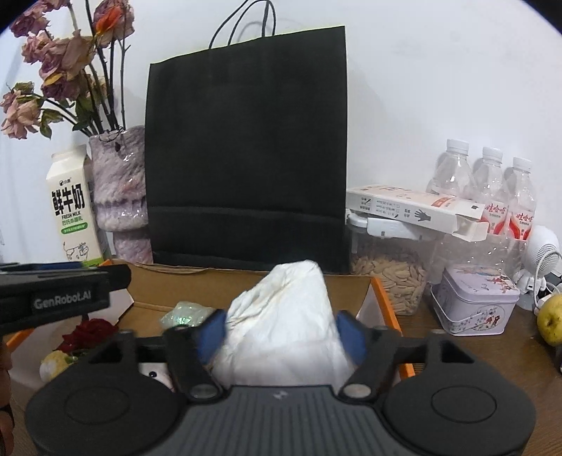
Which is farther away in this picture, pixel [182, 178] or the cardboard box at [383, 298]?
Pixel [182, 178]

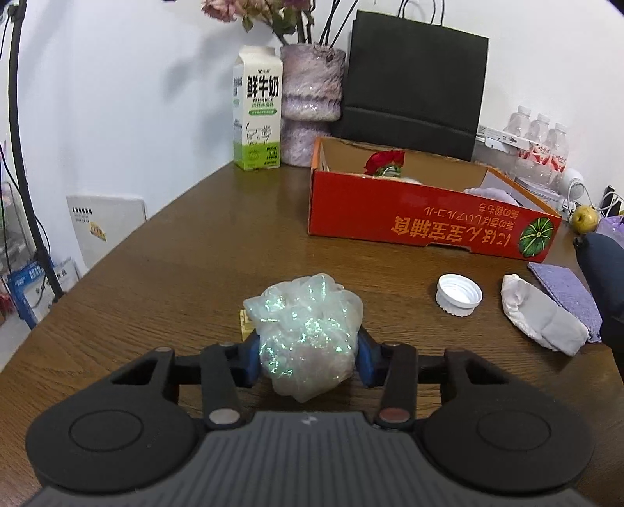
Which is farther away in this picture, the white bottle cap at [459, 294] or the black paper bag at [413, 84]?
The black paper bag

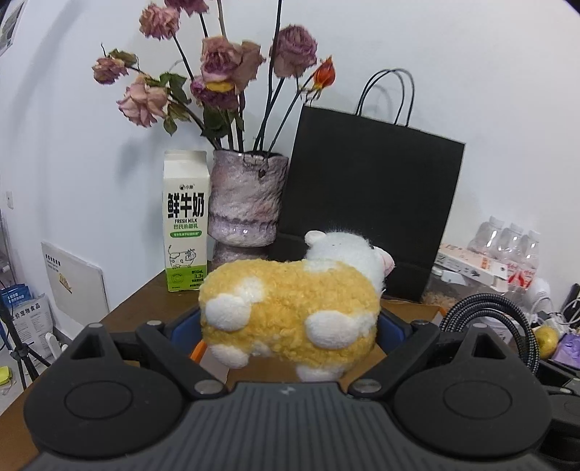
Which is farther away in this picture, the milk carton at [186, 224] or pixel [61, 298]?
Pixel [61, 298]

